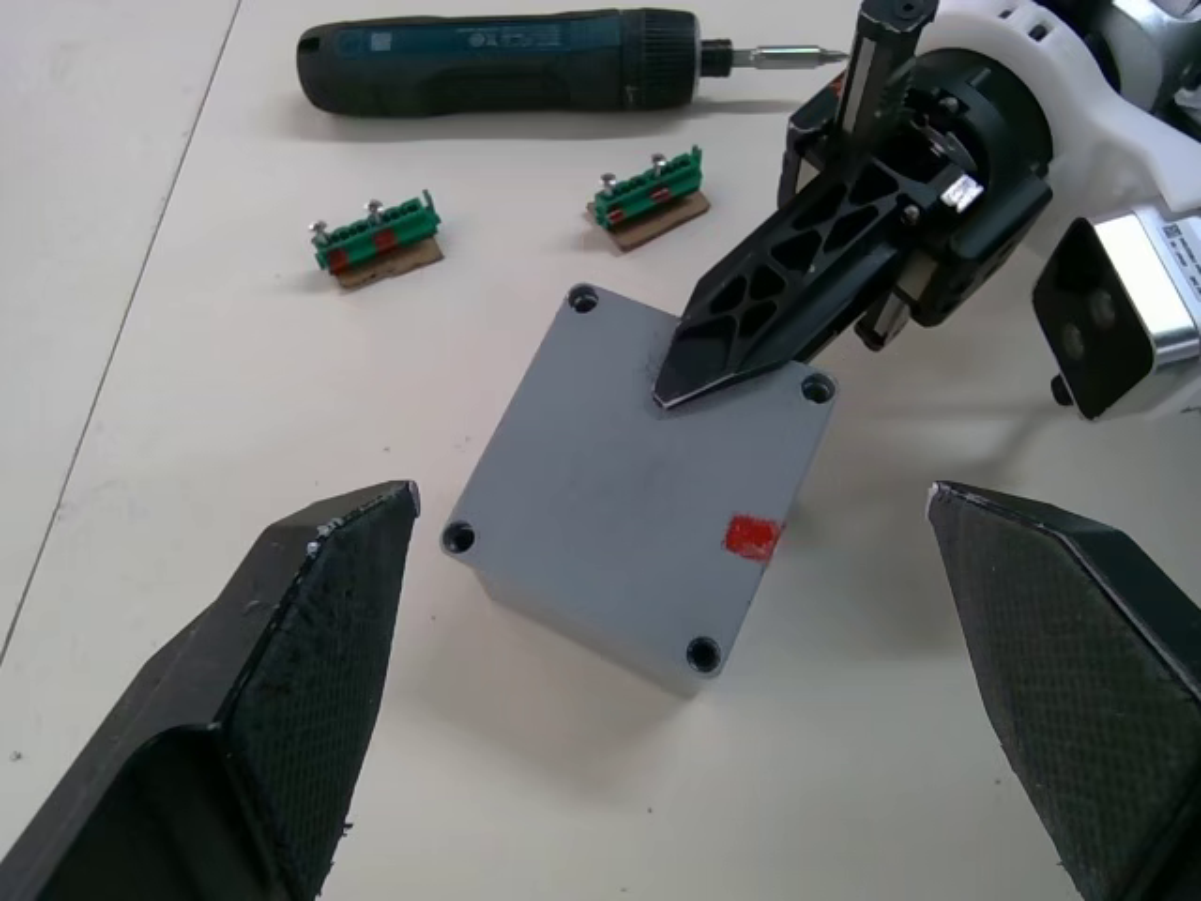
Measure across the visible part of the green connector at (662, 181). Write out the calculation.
Physical span ≈ 4.5 cm
Edges: (594, 211), (700, 165)
Apparent span = sqrt((700 - 594)^2 + (211 - 165)^2) = 116 px
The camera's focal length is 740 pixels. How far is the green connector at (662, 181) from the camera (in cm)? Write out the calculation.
Distance from the camera = focal length * physical span / apparent span = 740 * 4.5 / 116 = 28.7 cm
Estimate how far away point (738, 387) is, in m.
0.181
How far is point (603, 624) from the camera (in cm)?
16.7
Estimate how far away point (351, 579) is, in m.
0.078
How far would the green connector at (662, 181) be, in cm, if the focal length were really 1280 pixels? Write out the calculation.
Distance from the camera = focal length * physical span / apparent span = 1280 * 4.5 / 116 = 49.7 cm
